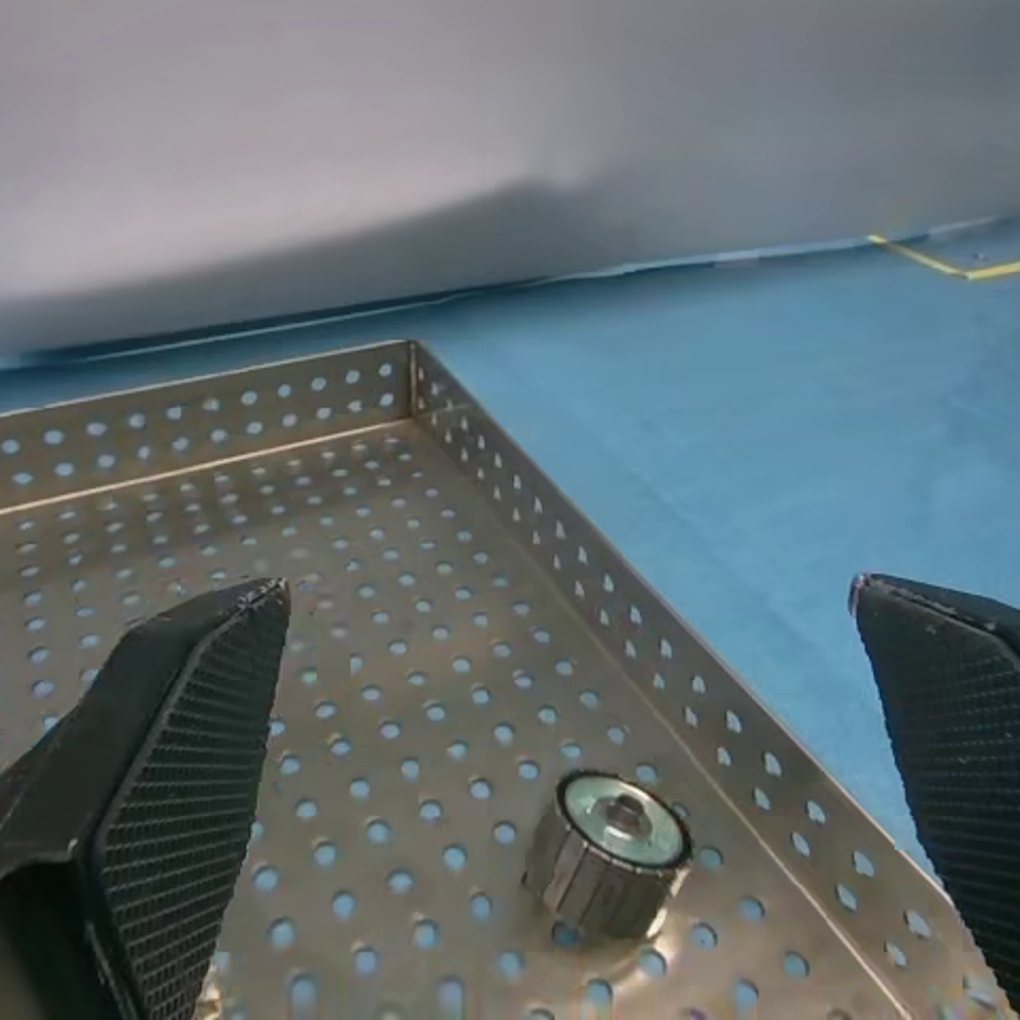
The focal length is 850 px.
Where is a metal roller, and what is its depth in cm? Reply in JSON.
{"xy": [606, 861], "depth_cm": 19.9}
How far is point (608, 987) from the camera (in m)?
0.206
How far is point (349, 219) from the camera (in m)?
0.467
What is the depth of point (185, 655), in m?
0.076
